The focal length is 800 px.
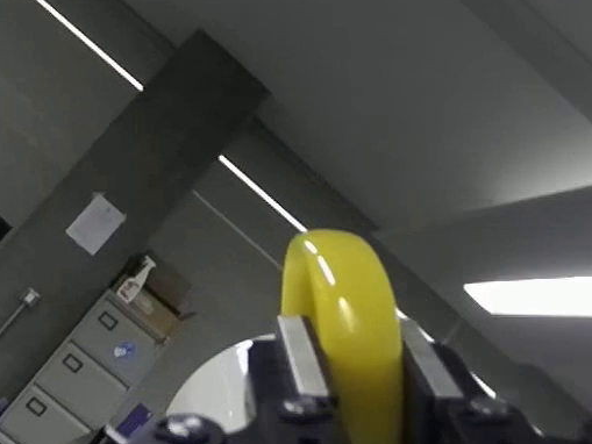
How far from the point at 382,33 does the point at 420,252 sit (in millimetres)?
1218

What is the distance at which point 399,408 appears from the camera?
0.150 meters

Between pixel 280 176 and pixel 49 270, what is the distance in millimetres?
1597

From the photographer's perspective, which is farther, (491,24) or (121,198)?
(121,198)

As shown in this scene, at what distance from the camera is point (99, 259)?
4.422m

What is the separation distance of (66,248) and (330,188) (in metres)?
1.768

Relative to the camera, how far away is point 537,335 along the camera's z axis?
4971mm

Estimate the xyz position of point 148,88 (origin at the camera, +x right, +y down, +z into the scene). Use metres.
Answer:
(-0.874, -0.784, 4.669)

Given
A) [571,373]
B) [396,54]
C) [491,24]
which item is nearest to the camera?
[491,24]

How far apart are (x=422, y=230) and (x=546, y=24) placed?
1332mm

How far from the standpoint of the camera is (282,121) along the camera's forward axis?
502.7 centimetres

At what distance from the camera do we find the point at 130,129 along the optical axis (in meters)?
4.596

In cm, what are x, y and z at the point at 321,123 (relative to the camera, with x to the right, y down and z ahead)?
(13.5, -56.2, 468.7)

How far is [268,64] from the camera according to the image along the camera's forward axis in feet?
14.888

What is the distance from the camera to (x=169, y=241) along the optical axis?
481.9 cm

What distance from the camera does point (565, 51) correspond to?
9.887ft

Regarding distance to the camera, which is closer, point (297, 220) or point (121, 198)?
point (121, 198)

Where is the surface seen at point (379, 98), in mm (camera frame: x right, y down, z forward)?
(402, -610, 4089)

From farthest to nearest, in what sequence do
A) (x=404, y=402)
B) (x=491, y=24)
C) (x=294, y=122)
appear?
1. (x=294, y=122)
2. (x=491, y=24)
3. (x=404, y=402)

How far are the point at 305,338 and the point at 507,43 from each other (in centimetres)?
320.6

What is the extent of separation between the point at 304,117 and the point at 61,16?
5.303 ft

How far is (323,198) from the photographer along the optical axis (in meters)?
5.176

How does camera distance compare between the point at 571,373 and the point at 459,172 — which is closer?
the point at 459,172
